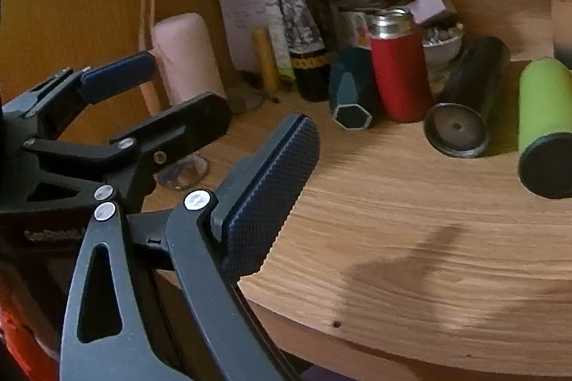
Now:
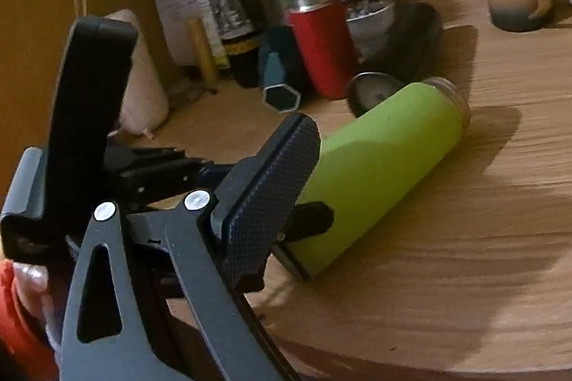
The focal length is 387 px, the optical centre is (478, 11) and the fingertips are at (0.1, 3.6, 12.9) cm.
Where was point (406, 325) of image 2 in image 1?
[483, 335]
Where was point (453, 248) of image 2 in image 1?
[522, 268]
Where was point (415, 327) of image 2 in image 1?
[491, 337]
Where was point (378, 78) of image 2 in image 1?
[455, 108]
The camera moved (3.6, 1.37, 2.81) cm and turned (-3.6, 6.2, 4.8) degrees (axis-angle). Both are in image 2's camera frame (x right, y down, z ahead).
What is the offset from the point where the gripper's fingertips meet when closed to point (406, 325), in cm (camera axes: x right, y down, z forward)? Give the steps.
In image 1: (483, 335)
Lens distortion: too large to triangulate
Estimated depth ≈ 15.2 cm
Right of the camera ≈ -3.8 cm
Down from the camera ≈ 16.7 cm
Offset = (right, down, depth) − fingertips = (-3.8, 16.7, 15.2) − (0.1, 3.6, 12.9) = (-3.9, 13.1, 2.3) cm
Between the fingers? no
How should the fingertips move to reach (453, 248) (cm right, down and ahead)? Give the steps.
In image 1: (522, 268)
Lens distortion: too large to triangulate
Estimated depth ≈ 20.5 cm
Right of the camera ≈ -1.6 cm
Down from the camera ≈ 14.5 cm
Offset = (right, down, depth) − fingertips = (-1.6, 14.5, 20.5) − (0.1, 3.6, 12.9) = (-1.7, 10.9, 7.6) cm
Between the fingers? no
